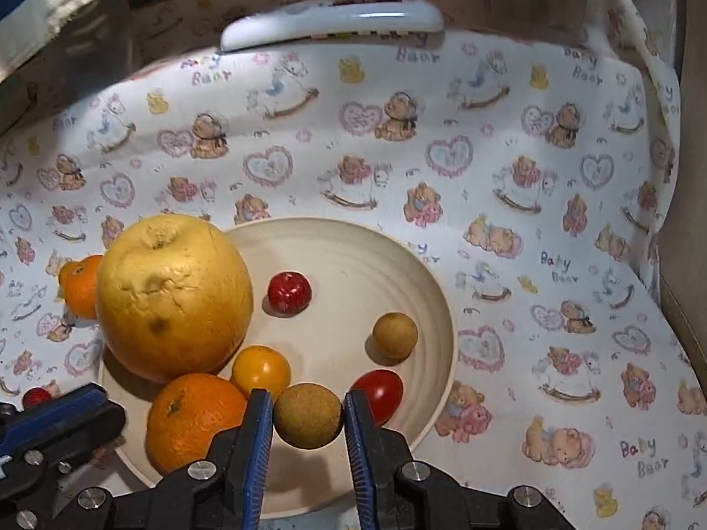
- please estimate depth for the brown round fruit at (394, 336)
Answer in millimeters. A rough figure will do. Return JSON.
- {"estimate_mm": 181}
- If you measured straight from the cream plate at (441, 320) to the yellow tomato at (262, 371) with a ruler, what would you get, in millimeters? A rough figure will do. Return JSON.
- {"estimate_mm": 94}
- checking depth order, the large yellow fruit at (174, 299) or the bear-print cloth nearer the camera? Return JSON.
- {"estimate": "large yellow fruit"}
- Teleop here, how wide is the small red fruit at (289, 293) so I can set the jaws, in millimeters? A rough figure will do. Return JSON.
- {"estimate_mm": 26}
